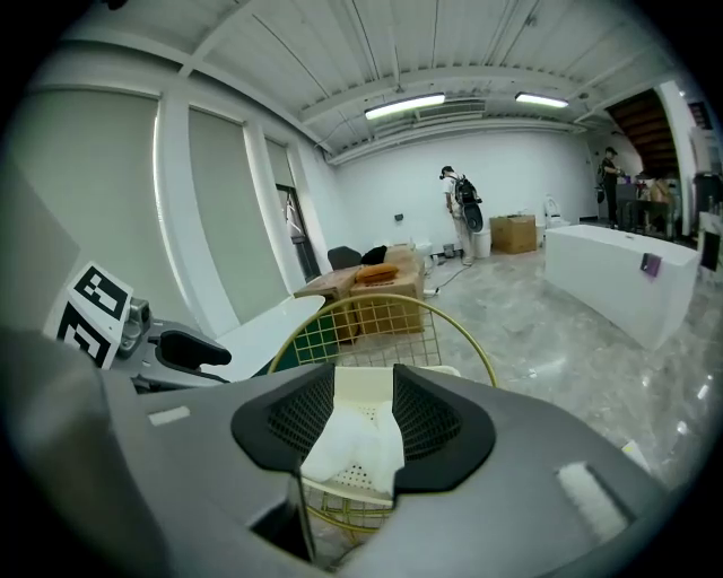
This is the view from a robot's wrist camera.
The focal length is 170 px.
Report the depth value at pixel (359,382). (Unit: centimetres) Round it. 38 centimetres
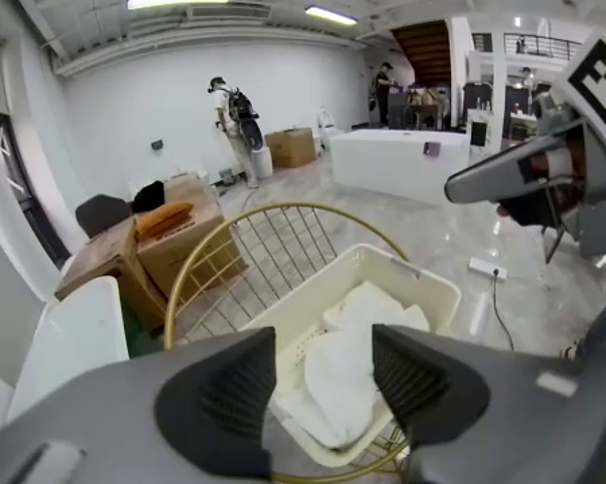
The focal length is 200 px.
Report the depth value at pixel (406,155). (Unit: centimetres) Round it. 162 centimetres
